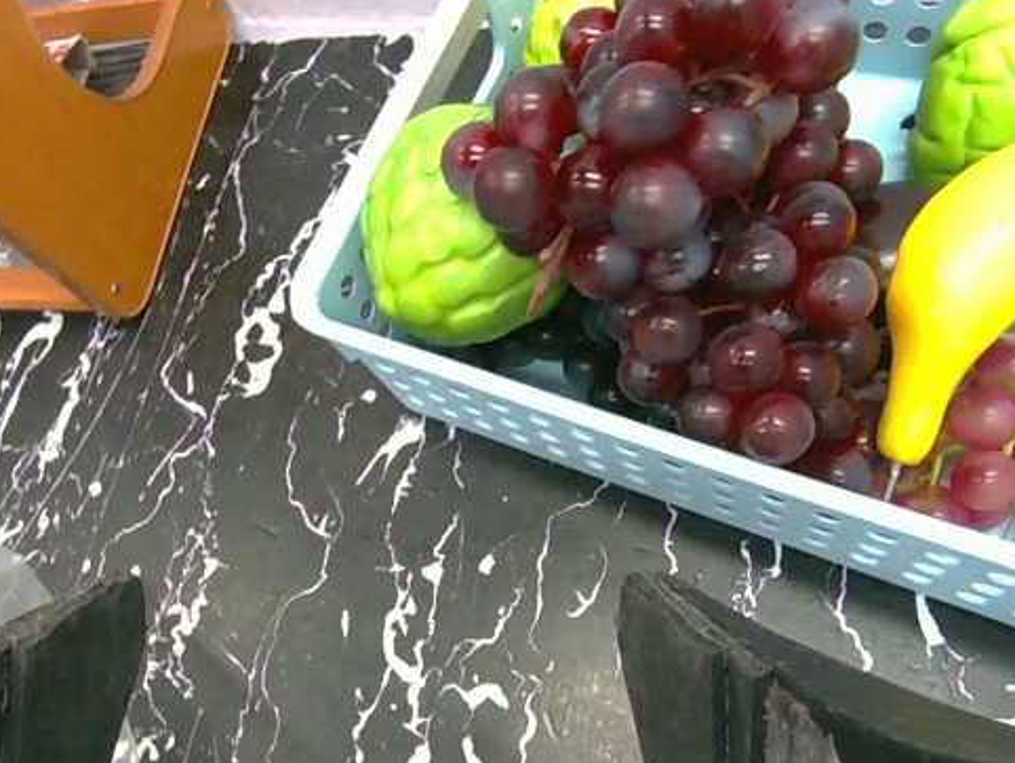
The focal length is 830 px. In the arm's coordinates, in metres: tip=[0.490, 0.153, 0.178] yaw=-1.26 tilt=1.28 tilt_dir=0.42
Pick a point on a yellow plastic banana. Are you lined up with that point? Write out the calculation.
Yellow plastic banana: pixel (1011, 222)
Spot straight below the gripper: (542, 700)
Gap right in the picture ≈ 0.138 m
Gap up in the picture ≈ 0.093 m
Picture right, in the arm's axes = (cos(yaw), sin(yaw)) = (cos(-1.26), sin(-1.26)) = (0.306, -0.952)
Picture up, in the arm's axes = (-sin(yaw), cos(yaw)) = (0.952, 0.306)
Move = gap right × picture right + gap up × picture up = 0.138 × (0.306, -0.952) + 0.093 × (0.952, 0.306) = (0.131, -0.103) m
New position = tip + move = (0.490, 0.153) + (0.131, -0.103) = (0.621, 0.050) m
Distance to move = √(0.131² + (-0.103)²) = 0.167 m
Lined up (within 0.02 m)? 0.167 ≥ 0.02, so no
